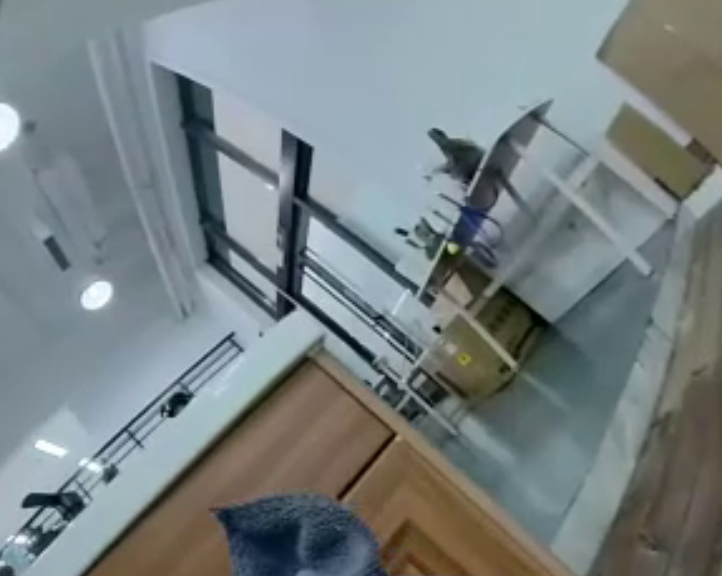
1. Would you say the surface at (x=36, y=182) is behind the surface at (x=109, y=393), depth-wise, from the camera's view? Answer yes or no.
no
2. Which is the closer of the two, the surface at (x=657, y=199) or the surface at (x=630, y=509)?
the surface at (x=630, y=509)
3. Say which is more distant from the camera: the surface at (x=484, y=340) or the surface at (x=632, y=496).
the surface at (x=484, y=340)
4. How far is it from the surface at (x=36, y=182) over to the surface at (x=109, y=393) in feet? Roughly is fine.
about 12 ft
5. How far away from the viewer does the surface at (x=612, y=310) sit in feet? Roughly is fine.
about 5 ft
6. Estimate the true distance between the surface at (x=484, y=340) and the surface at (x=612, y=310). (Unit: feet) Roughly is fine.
about 3 ft
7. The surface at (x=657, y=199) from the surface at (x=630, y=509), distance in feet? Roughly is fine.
about 5 ft
